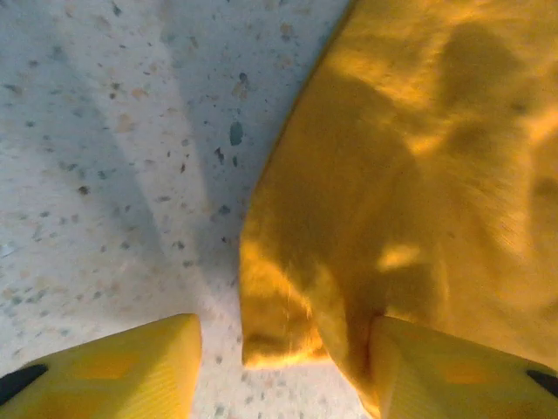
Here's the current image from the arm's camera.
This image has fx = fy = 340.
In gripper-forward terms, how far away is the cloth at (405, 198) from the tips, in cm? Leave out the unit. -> 1.0
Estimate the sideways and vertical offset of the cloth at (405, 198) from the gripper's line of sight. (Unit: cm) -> right: 3.0 / up: 3.7
